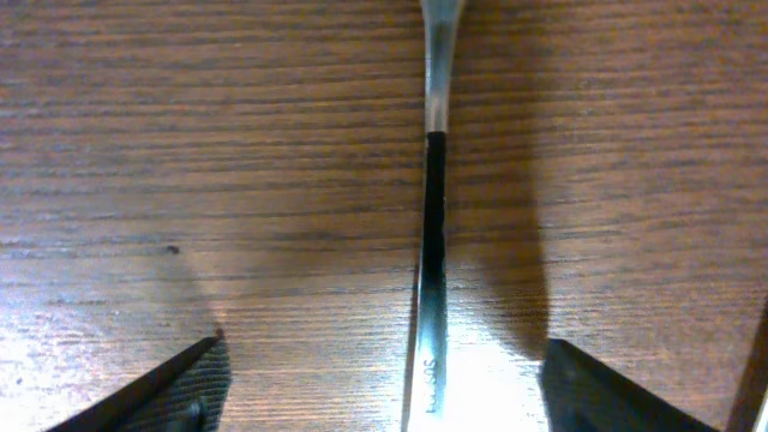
1. Tell me the horizontal and vertical moves to align the end effector with the shiny utensil handle at 427,385. Answer in centimeters. Use signs: + is right and up.
+1.3, -1.2
